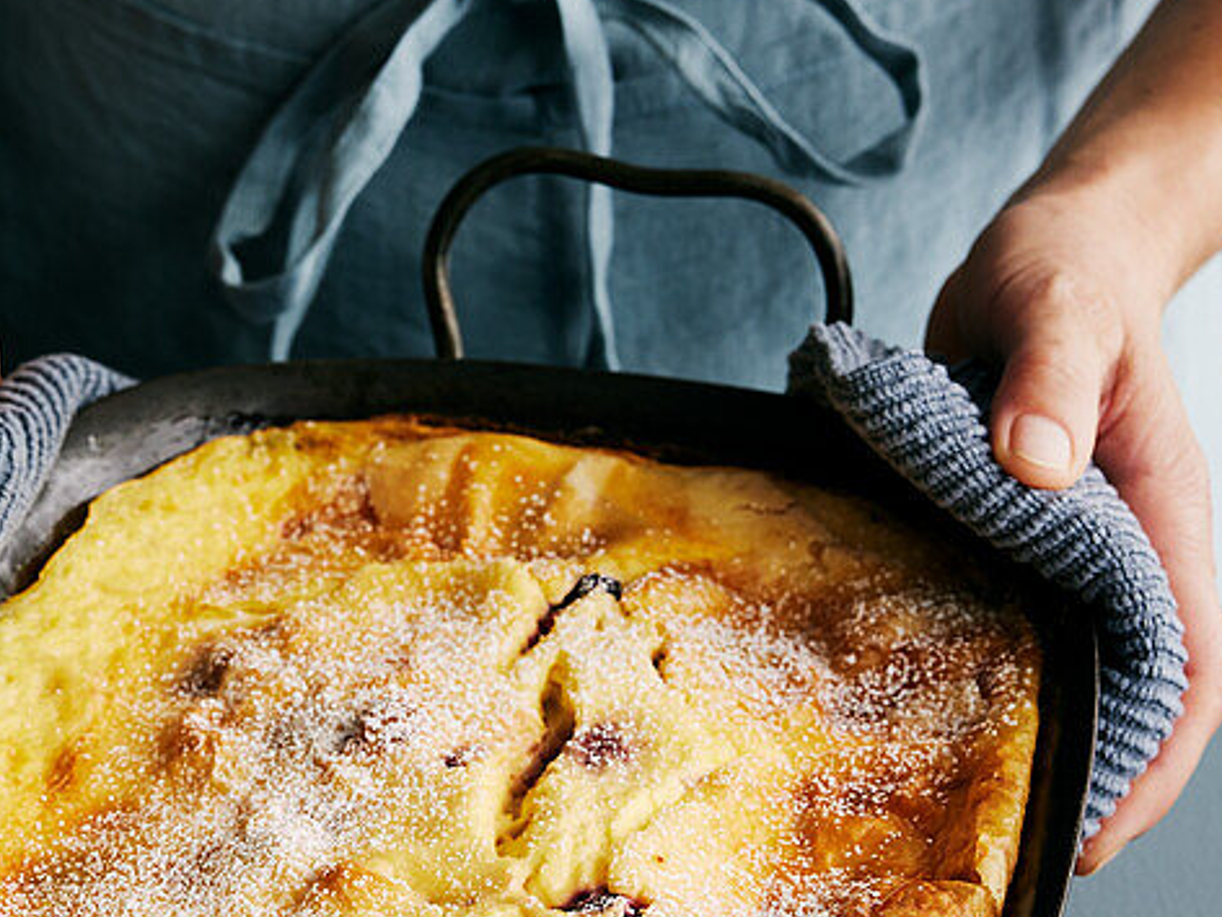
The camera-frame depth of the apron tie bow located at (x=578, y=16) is 121.3 cm.
